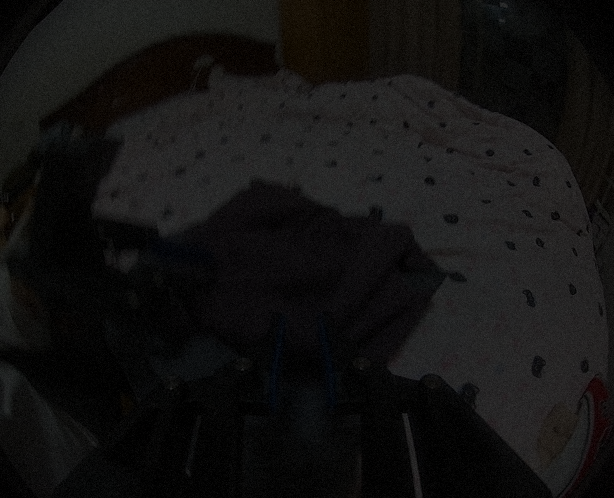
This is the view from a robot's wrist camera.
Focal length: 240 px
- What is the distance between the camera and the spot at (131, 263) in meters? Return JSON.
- {"estimate_m": 0.288}
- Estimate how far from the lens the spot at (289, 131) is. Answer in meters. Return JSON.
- {"estimate_m": 0.678}
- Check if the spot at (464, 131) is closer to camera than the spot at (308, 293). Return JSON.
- {"estimate": false}
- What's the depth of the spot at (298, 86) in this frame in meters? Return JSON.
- {"estimate_m": 1.092}
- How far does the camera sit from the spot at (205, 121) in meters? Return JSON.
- {"estimate_m": 0.807}
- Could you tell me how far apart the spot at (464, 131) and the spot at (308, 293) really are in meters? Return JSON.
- {"estimate_m": 0.716}
